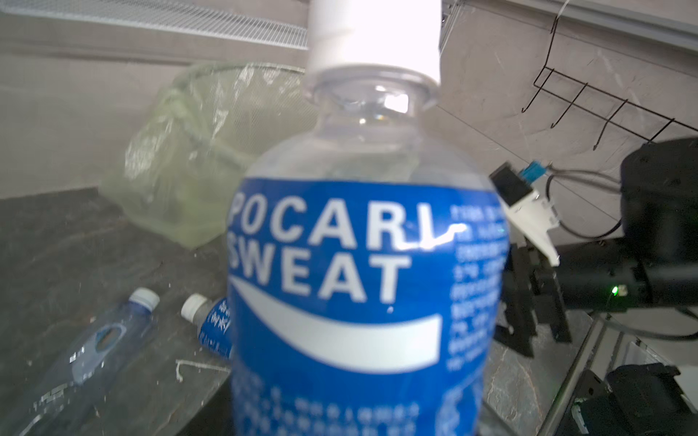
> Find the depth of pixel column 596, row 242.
21.9 centimeters.
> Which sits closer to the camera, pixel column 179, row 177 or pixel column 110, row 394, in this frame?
Pixel column 179, row 177.
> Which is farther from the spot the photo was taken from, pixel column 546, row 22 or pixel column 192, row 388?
Pixel column 546, row 22.
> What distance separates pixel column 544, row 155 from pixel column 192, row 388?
83.4 centimeters.
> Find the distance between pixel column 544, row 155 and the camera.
62.4 centimeters.
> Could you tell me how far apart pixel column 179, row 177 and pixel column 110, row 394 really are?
28.6 centimeters.
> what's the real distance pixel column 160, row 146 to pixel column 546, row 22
79.3 centimeters.
